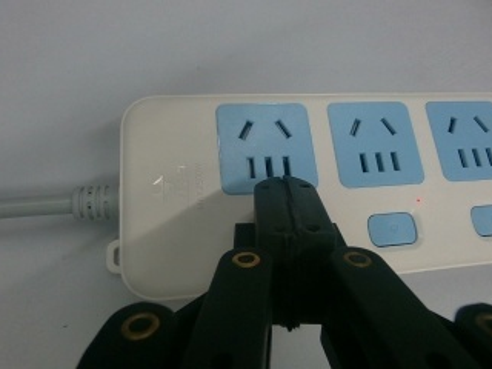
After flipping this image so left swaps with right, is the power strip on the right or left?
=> Left
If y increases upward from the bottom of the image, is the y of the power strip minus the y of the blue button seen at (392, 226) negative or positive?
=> Positive
